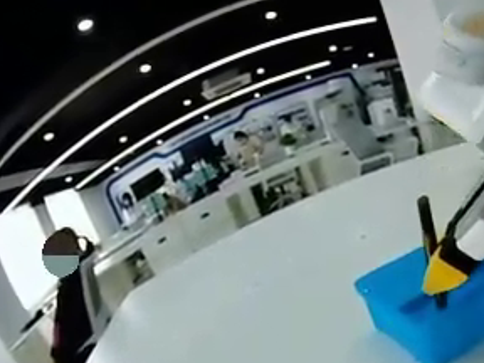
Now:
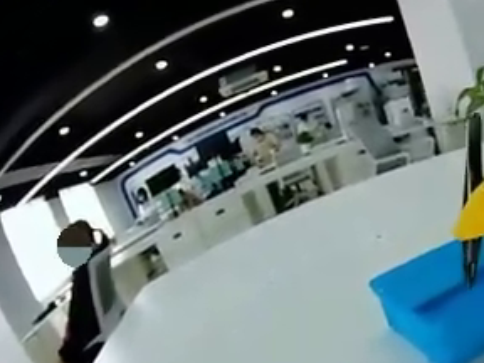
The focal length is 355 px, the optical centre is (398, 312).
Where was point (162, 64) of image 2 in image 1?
[145, 68]
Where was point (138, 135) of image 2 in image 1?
[122, 139]
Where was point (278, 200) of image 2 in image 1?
[262, 202]
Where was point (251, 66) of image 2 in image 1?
[234, 68]
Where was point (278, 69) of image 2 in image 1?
[261, 71]
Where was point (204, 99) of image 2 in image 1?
[187, 103]
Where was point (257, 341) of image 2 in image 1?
[245, 345]
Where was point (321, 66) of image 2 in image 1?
[304, 67]
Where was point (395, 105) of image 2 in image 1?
[379, 105]
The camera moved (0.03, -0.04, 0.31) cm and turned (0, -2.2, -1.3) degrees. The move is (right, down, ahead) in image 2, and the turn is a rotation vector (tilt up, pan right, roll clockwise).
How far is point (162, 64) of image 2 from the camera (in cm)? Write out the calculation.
In image 1: (145, 68)
Lens distortion: too large to triangulate
Depth ≈ 236.8 cm
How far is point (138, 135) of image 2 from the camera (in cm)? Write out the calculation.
In image 1: (122, 139)
Lens distortion: too large to triangulate
Depth ≈ 385.0 cm
